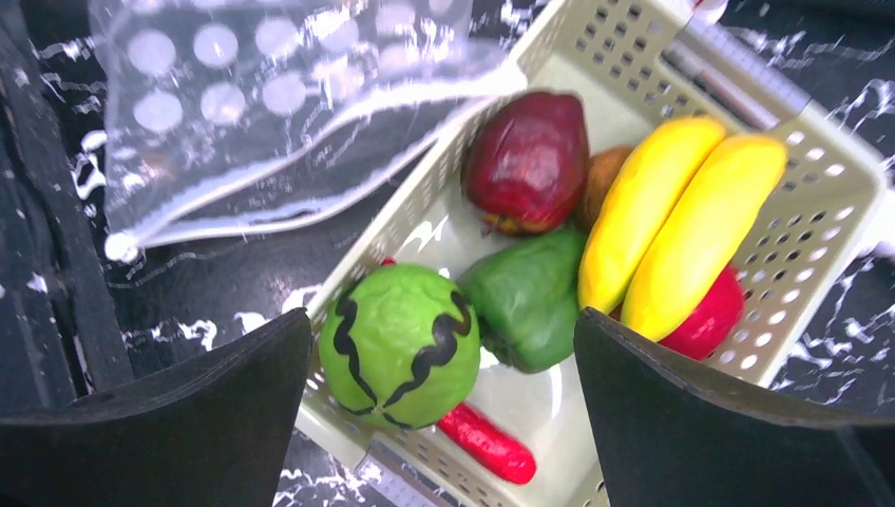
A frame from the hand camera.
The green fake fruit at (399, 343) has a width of 3.0 in.
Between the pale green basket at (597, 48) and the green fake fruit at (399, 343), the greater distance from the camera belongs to the pale green basket.
